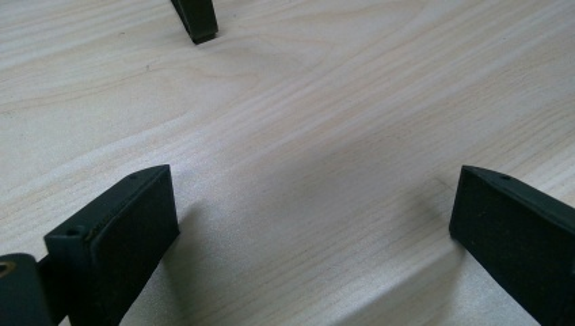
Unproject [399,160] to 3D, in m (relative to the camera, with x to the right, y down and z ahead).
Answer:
(0.042, -0.001, 0.111)

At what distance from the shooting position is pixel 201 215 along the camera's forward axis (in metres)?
0.102

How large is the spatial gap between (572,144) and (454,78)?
0.165 feet

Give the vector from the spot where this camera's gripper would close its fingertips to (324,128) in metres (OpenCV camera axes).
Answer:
(0.005, -0.021, 0.004)

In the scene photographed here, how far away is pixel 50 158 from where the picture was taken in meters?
0.111

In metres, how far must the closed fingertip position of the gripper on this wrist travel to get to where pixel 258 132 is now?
0.029

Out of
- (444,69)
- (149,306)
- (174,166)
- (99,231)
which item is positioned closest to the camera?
(99,231)

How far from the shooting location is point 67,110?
12.1 centimetres

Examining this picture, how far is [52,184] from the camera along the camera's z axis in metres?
0.107

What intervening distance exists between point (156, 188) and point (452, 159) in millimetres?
103

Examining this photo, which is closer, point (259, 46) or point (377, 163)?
point (377, 163)

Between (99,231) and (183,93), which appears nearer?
(99,231)

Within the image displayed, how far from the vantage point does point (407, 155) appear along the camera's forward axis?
11.2 cm

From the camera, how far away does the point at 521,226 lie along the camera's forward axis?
0.206ft

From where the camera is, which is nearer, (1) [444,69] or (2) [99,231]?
(2) [99,231]

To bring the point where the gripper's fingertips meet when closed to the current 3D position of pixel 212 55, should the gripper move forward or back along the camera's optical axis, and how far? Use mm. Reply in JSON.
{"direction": "forward", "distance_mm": 20}

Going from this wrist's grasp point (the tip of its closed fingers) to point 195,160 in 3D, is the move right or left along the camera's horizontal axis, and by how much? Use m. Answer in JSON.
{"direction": "left", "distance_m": 0.044}

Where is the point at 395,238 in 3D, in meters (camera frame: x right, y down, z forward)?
(0.036, 0.025, 0.098)

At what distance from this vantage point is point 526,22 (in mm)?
144

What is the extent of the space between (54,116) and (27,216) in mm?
42

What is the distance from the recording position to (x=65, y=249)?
5.3 centimetres

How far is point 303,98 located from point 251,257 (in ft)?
0.218

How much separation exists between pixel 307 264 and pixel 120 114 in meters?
0.095

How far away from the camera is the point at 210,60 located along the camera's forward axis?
0.132m

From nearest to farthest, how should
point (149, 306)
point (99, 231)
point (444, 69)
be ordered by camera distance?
point (99, 231) → point (149, 306) → point (444, 69)

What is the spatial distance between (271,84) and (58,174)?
89 millimetres

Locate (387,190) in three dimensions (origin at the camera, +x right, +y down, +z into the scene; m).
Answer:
(0.036, 0.010, 0.106)
